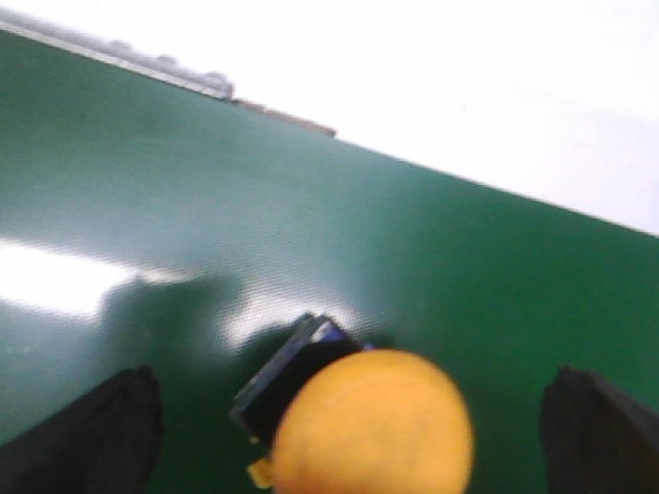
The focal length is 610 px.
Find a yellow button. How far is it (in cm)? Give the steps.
Pixel: (371, 453)
Opposite edges: (272, 457), (472, 457)
Apparent size = 472 - 272 = 200 px
True size ≈ 4.3 cm
Depth = focal length · true size / apparent size = 610 · 4.3 / 200 = 13.1 cm
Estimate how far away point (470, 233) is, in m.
0.195
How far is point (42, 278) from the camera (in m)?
0.165
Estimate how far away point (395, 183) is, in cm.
19.0
